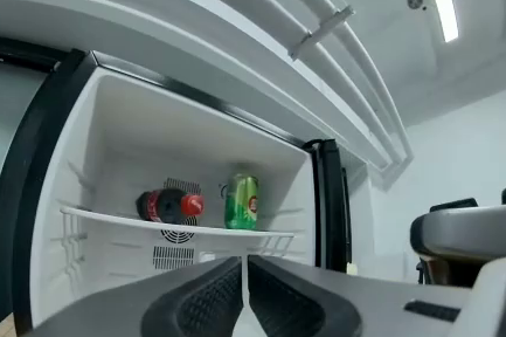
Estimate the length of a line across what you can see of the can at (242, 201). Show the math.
Actual size ~ 6.1 cm
Endpoints: (226, 200), (258, 202)
Size in pixels = sqrt((258 - 226)**2 + (202 - 200)**2) = 32 px
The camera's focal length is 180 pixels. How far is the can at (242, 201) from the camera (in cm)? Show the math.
Depth = focal length * actual size / size in pixels = 180 * 6.1 / 32 = 34.3 cm
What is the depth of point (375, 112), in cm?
136.4
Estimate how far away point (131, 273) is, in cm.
27.7
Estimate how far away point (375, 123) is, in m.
1.39
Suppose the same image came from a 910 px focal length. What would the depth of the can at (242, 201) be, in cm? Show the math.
Depth = focal length * actual size / size in pixels = 910 * 6.1 / 32 = 173.5 cm
